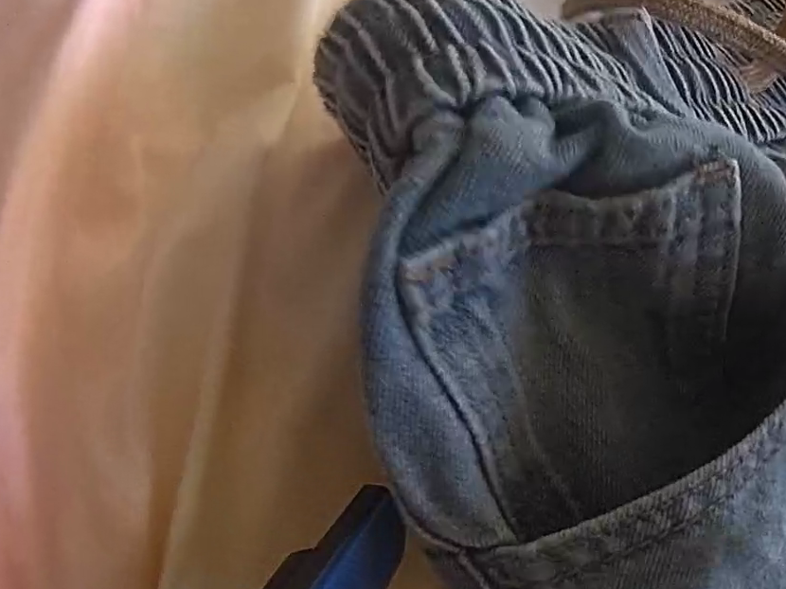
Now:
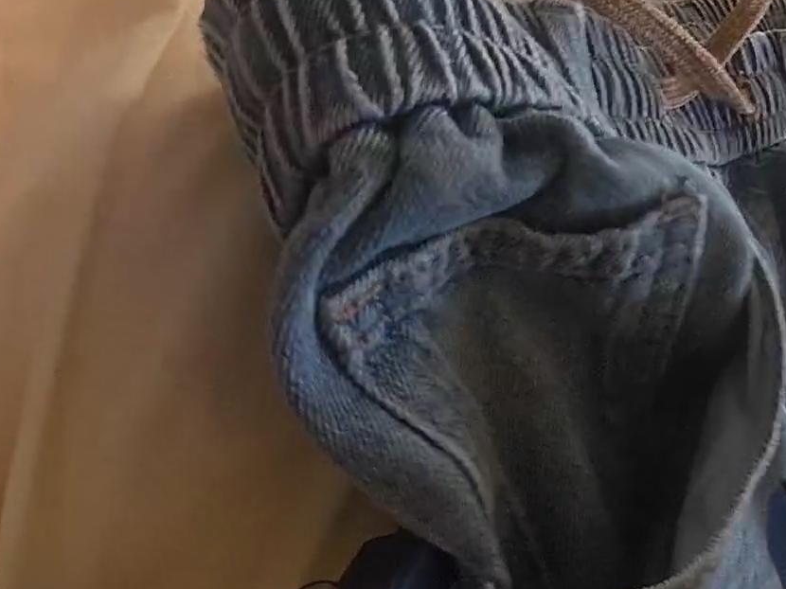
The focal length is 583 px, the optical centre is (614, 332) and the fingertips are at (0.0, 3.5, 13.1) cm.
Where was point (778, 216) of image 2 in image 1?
out of view
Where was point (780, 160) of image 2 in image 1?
out of view
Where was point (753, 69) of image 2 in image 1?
out of view
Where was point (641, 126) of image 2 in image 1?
[728, 110]
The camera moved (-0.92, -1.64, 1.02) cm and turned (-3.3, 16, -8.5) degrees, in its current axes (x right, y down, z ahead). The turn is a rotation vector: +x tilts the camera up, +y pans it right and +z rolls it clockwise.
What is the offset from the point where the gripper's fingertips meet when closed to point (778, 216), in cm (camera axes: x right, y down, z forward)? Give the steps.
Same point in image 1: out of view, so can't triangulate
Depth ≈ 22.9 cm
Right of the camera ≈ 6.7 cm
Down from the camera ≈ -4.7 cm
From the fingertips = (right, down, depth) − fingertips = (6.7, -4.7, 22.9) − (0.0, 3.5, 13.1) = (6.7, -8.2, 9.8) cm
Would closing now pinch that exact spot? no
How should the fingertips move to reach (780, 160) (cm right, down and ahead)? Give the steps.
Same point in image 1: out of view, so can't triangulate
Depth ≈ 22.1 cm
Right of the camera ≈ 6.7 cm
Down from the camera ≈ -6.9 cm
From the fingertips = (right, down, depth) − fingertips = (6.7, -6.9, 22.1) − (0.0, 3.5, 13.1) = (6.7, -10.4, 9.0) cm
Would closing now pinch that exact spot? no
